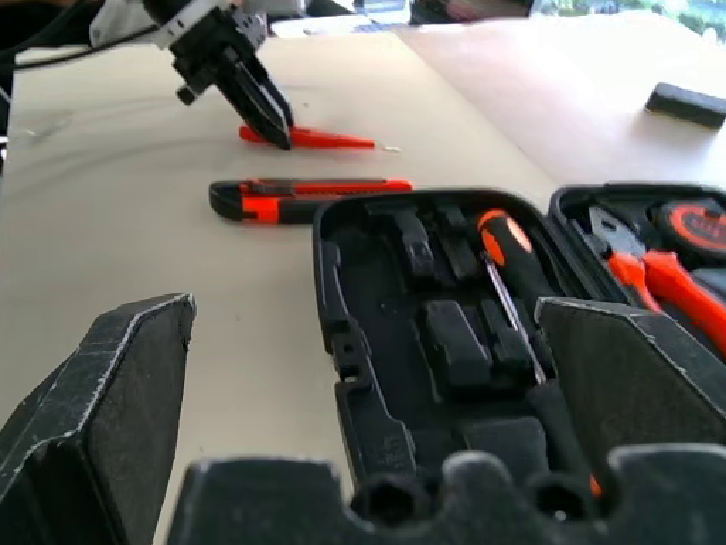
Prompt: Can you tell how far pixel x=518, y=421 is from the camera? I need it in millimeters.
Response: 230 mm.

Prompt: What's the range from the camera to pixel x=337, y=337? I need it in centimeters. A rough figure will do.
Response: 25 cm.

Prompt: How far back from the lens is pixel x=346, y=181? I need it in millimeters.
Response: 366 mm.

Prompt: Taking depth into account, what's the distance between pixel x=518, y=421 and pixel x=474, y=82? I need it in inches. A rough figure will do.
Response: 14 in.

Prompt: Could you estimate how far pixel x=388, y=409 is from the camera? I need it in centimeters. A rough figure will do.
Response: 25 cm.

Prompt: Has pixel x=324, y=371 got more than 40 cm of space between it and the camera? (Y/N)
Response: N.

